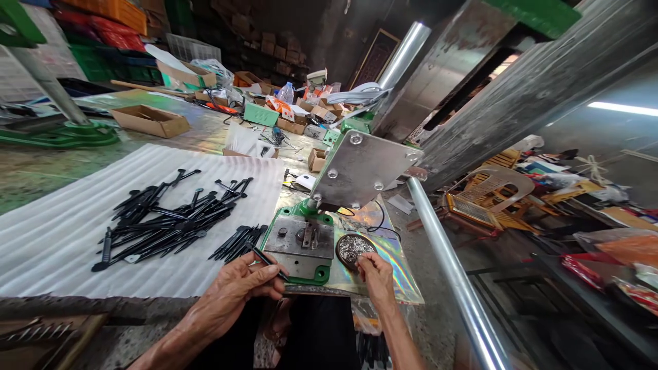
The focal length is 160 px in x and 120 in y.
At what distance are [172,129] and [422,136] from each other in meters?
1.902

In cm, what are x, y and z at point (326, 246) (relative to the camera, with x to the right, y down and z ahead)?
(0.5, 18.6, 37.3)

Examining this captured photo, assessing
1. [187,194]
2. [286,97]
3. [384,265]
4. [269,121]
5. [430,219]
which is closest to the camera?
[430,219]

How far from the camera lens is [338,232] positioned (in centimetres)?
47.0

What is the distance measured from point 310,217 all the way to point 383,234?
26.2 cm

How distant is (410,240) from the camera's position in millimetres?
1334

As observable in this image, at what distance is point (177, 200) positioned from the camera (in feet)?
1.301

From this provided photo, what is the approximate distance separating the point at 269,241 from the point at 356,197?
24.9 cm

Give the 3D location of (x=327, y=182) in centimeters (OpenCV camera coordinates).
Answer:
(0.4, -0.5, 19.0)

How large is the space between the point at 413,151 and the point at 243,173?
1.724 feet

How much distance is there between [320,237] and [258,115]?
86.4 cm

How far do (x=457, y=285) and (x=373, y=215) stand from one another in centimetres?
47.4

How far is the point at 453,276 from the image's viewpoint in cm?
13.0

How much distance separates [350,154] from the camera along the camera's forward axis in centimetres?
15.4

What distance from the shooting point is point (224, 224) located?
1.276 ft

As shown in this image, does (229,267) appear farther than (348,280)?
No

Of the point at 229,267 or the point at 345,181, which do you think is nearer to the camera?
the point at 345,181

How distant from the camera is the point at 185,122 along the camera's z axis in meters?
0.611

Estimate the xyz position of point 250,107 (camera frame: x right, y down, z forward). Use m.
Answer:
(-0.376, -0.528, 0.822)

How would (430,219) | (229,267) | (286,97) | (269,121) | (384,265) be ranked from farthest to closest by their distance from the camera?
(286,97)
(269,121)
(384,265)
(229,267)
(430,219)

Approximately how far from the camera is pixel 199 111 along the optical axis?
79.0cm

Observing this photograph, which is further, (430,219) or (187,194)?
(187,194)

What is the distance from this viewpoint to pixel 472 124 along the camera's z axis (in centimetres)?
110.9
